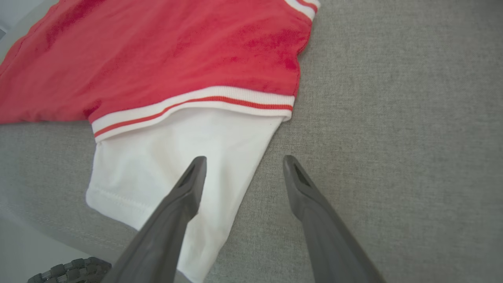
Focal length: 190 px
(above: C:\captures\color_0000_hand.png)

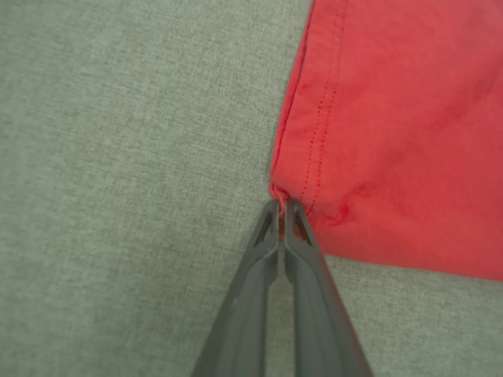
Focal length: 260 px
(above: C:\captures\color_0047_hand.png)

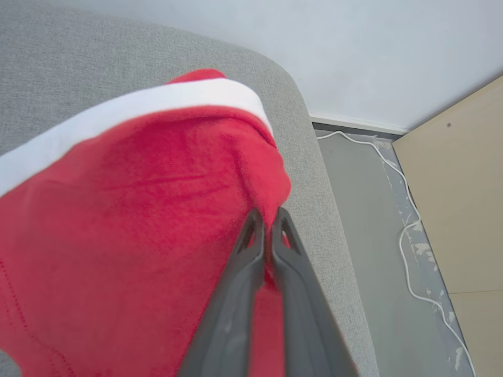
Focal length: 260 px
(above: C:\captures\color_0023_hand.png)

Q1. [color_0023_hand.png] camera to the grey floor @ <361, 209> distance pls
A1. approximately 0.765 meters

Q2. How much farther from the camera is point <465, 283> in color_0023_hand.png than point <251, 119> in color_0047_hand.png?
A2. 0.614 meters

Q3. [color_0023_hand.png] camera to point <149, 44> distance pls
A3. approximately 0.278 meters

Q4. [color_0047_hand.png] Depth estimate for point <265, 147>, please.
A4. approximately 0.101 meters

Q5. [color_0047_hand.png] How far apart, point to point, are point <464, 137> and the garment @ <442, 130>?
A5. approximately 0.013 meters

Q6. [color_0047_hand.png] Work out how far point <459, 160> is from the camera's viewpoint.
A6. approximately 0.111 meters

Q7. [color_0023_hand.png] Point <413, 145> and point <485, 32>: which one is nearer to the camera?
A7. point <485, 32>

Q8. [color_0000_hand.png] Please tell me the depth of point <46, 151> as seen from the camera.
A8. approximately 0.167 meters

